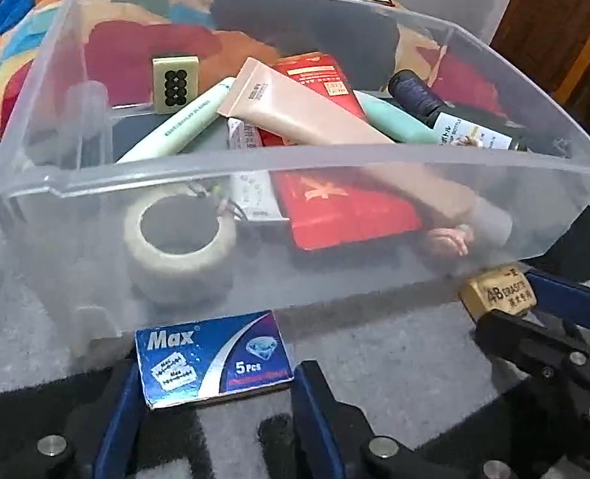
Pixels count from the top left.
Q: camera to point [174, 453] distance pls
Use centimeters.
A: 10.1 centimeters
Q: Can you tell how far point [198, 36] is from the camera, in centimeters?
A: 19.7 centimeters
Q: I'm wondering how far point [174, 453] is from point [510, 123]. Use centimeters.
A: 25.8 centimeters
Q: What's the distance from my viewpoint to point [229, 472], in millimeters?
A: 102 millimeters
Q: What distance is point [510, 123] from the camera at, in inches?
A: 8.8 inches
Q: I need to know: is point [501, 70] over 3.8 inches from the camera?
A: Yep
